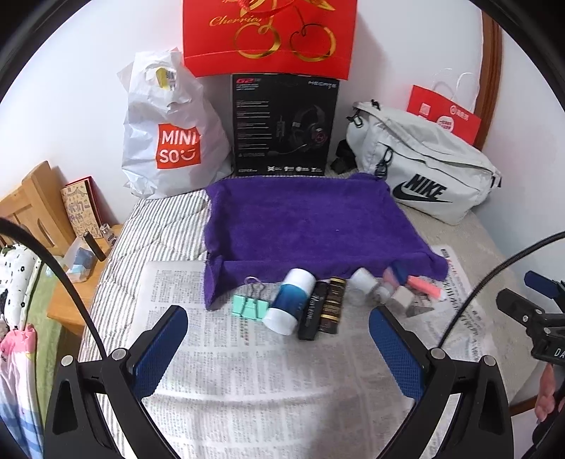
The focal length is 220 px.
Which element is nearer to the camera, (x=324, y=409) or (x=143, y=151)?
(x=324, y=409)

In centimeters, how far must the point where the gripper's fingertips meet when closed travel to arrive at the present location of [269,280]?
15.0

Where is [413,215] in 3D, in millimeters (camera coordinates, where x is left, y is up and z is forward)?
(-298, 65, 410)

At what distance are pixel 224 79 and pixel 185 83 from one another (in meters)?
0.152

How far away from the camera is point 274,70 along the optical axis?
29.8 centimetres

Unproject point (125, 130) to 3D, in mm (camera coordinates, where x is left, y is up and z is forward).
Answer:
(293, 219, 291)

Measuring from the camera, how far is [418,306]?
0.260 m

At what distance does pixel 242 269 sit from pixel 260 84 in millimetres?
335

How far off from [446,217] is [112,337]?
0.663 m

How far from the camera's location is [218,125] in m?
0.351

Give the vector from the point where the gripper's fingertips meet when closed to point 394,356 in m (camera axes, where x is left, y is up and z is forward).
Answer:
(-0.051, -0.014, -0.054)

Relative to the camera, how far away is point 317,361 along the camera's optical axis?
0.213m

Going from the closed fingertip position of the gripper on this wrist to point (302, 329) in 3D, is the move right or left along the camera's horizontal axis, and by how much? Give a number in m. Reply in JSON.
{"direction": "right", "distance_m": 0.027}

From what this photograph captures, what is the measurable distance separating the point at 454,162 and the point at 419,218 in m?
0.157

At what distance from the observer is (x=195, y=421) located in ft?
0.504

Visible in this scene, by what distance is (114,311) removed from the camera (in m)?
0.232

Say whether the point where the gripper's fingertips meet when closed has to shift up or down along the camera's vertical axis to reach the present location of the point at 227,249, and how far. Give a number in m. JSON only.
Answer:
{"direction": "up", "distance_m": 0.029}

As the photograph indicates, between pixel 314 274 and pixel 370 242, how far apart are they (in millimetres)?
128

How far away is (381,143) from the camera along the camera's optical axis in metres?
0.366

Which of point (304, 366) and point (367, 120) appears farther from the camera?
point (367, 120)

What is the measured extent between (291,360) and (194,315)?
0.129 metres

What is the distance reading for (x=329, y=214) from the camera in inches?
15.06

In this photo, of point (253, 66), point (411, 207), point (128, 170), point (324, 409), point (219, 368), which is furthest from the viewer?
point (411, 207)

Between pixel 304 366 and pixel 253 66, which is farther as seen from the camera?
pixel 253 66

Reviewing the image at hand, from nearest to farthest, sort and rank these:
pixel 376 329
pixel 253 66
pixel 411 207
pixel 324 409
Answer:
1. pixel 376 329
2. pixel 324 409
3. pixel 253 66
4. pixel 411 207

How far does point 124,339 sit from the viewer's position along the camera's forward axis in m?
0.208

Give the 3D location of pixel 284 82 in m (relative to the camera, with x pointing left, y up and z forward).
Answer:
(-0.010, 0.306, 0.323)
